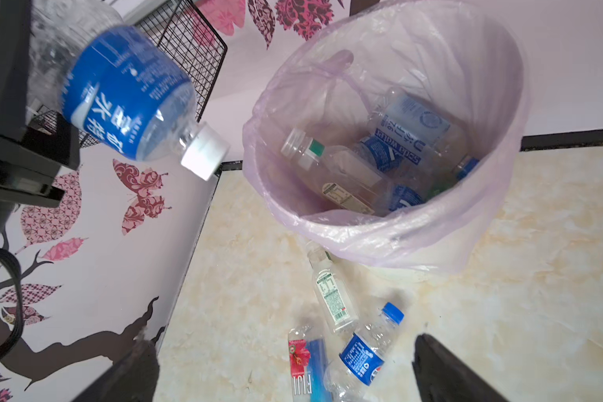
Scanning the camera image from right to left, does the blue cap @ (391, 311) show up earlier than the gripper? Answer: yes
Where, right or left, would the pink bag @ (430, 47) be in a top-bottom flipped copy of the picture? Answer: right
